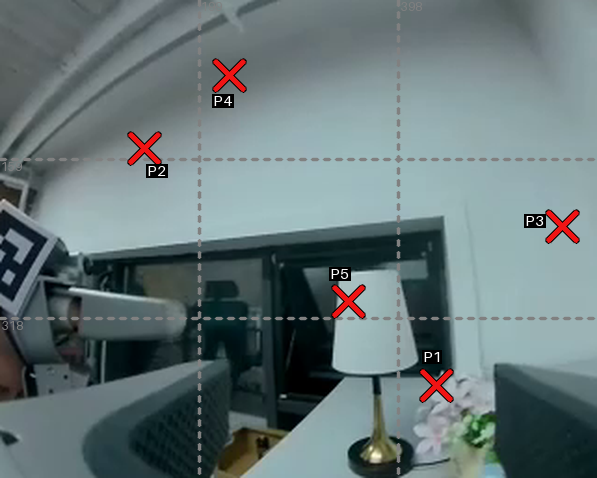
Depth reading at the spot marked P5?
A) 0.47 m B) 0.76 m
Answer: A)
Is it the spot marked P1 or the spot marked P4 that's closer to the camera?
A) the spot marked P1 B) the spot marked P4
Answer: A)
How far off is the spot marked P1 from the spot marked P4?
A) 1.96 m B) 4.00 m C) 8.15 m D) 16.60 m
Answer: A)
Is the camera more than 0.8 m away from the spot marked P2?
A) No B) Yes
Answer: B)
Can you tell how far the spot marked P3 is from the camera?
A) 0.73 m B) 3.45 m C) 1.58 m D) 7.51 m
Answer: A)
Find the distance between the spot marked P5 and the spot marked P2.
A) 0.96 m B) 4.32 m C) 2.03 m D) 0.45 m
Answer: C)
